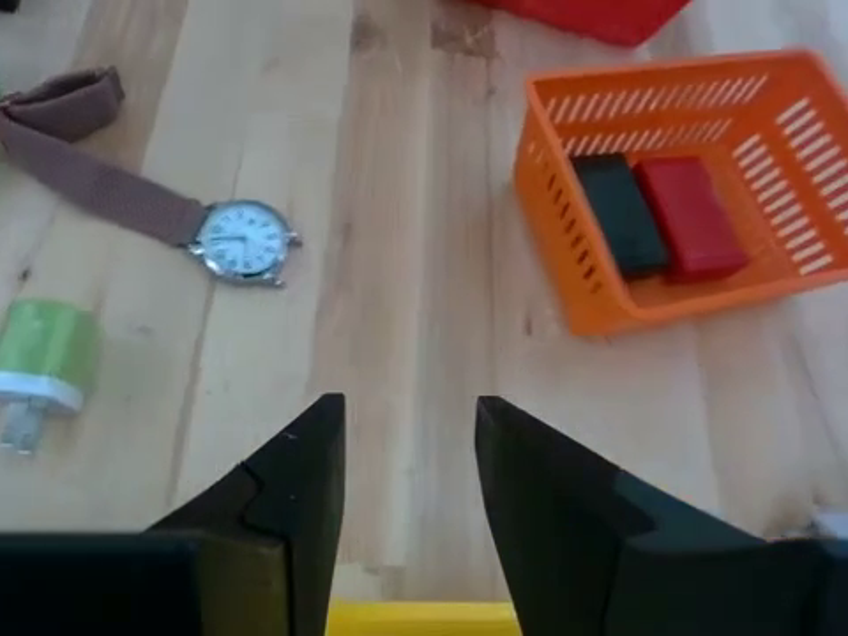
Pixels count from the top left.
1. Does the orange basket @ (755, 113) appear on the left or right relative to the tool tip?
right
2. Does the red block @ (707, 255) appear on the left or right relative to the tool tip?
right
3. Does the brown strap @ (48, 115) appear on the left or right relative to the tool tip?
left
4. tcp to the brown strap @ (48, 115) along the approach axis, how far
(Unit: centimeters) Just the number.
16.2
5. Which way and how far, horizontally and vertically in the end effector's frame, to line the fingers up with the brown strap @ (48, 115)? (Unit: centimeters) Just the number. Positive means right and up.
-14.3, 5.2
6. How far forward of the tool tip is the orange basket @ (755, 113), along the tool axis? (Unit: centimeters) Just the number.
20.9
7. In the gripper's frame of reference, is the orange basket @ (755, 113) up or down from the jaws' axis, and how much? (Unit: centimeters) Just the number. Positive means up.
5.3
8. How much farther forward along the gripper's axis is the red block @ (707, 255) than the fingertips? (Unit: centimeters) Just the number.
15.9
